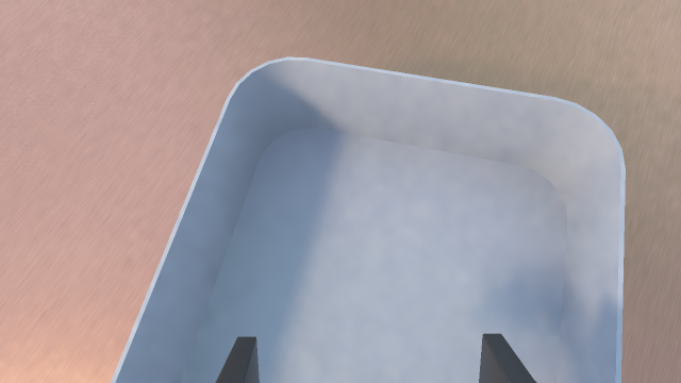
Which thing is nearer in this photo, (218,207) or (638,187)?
(218,207)

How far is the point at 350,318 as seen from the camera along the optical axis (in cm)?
28.8

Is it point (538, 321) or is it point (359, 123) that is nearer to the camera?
point (538, 321)

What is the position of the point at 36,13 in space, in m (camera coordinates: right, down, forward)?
(-0.256, -0.150, 0.413)

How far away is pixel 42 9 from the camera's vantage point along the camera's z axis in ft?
1.36

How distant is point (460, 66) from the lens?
36.2 cm

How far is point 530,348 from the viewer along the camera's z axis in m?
0.28

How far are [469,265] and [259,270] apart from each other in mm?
129

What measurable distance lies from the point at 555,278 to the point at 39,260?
1.066ft

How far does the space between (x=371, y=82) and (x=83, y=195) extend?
0.21 meters

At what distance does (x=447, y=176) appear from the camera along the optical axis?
32.2cm

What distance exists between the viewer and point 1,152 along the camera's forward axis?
1.170 ft

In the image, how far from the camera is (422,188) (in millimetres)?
319

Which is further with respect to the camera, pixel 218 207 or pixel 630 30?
pixel 630 30

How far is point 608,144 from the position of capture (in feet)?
0.82

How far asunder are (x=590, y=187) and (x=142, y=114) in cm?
30.4

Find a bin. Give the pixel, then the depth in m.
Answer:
[391, 235], 0.308 m

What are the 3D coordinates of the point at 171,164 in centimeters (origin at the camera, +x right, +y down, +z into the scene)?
(-11.8, -1.9, 34.3)
